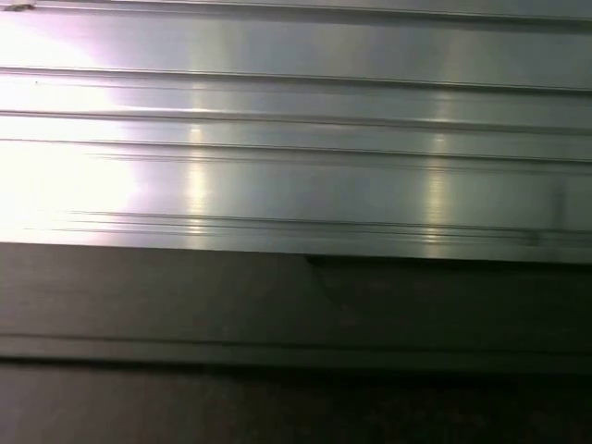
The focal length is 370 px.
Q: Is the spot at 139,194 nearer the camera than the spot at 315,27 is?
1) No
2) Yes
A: 1
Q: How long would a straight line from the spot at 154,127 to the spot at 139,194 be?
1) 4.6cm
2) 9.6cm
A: 1
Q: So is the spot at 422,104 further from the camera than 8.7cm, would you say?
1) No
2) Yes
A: 2
